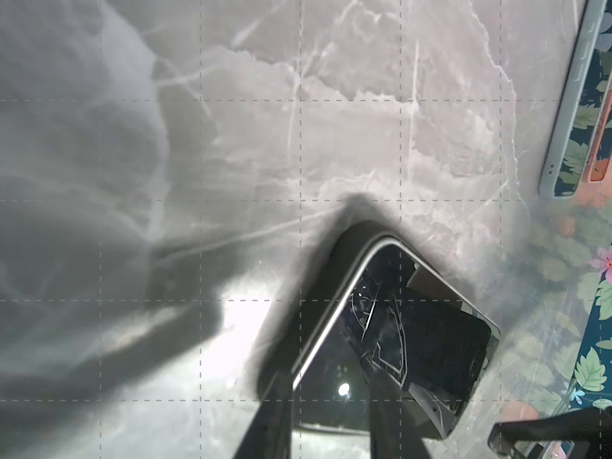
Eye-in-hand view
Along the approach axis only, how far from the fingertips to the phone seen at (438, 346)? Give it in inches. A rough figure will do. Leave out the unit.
2
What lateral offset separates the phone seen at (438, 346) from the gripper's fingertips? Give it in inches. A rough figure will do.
right by 2
